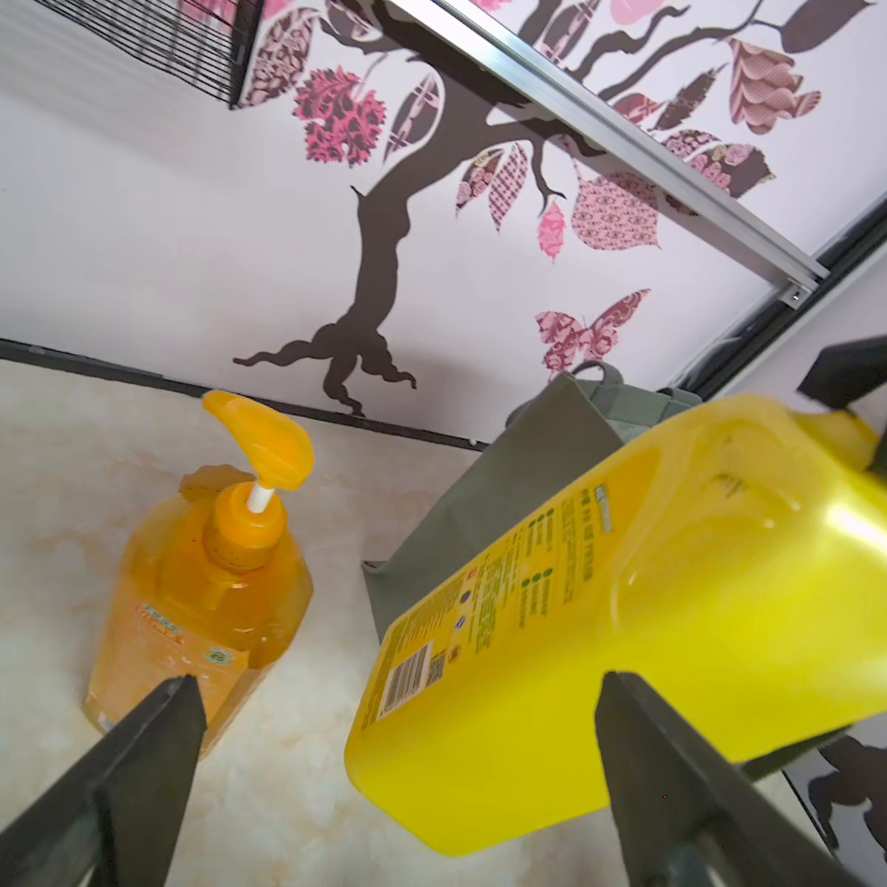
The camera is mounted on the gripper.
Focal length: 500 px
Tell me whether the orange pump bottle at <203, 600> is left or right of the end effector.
left
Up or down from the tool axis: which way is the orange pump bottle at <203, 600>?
down
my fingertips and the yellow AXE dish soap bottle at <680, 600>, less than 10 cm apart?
yes
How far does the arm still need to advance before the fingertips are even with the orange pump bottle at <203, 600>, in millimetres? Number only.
107
